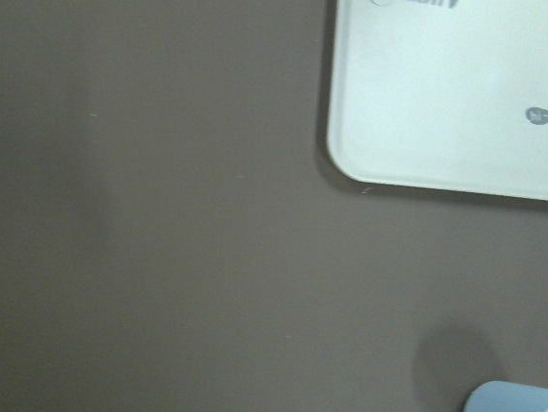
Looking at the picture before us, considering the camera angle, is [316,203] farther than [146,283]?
Yes

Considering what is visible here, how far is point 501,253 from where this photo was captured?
394 millimetres

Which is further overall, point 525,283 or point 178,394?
point 525,283

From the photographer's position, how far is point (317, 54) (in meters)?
0.376

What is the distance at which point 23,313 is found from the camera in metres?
0.305

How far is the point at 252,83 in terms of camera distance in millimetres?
361

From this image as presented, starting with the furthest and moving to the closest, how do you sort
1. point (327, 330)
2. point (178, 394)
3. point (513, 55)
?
point (513, 55) > point (327, 330) > point (178, 394)

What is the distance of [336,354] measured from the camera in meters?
0.351

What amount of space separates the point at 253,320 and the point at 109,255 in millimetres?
115

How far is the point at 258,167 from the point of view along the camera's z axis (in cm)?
35.4

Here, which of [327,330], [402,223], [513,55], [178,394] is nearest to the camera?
[178,394]

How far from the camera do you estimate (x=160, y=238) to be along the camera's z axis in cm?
33.2

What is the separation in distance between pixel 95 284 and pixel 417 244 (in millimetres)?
254

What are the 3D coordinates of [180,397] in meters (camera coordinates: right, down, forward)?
(-0.067, 0.137, 0.321)

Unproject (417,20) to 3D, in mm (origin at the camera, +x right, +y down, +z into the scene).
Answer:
(125, -162, 400)

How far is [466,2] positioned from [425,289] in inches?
10.19

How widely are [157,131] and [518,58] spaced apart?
329 mm

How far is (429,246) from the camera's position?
0.380 meters

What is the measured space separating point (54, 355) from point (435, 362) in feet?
0.951

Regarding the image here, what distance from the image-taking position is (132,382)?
12.42 inches

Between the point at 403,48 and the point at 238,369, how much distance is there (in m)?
0.296

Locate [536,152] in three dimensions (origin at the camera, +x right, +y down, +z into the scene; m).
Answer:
(0.235, -0.048, 0.412)

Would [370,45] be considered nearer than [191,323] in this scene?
No
